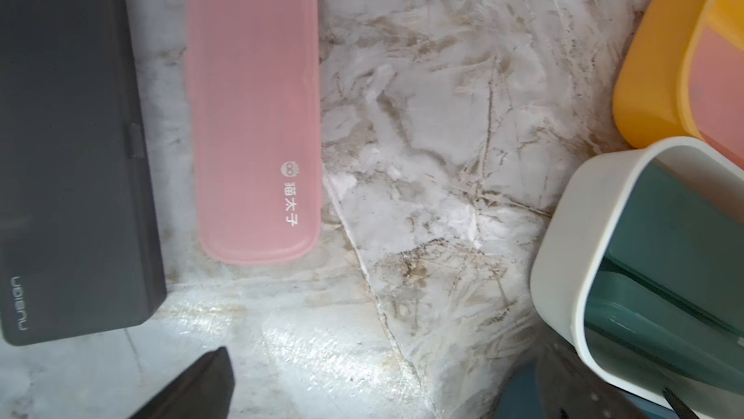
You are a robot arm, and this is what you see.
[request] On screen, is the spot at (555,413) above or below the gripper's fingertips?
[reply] Below.
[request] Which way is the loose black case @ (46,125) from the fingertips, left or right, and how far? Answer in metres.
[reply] Left 0.173 metres.
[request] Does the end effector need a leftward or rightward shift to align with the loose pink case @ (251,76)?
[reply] Left.
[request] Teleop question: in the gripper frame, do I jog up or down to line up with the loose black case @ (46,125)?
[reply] Up.
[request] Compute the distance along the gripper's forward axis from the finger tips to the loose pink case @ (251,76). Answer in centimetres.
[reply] Approximately 13.7 centimetres.
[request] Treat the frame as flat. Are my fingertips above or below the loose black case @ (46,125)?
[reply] Below.
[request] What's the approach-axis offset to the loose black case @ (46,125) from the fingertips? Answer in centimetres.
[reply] Approximately 9.6 centimetres.
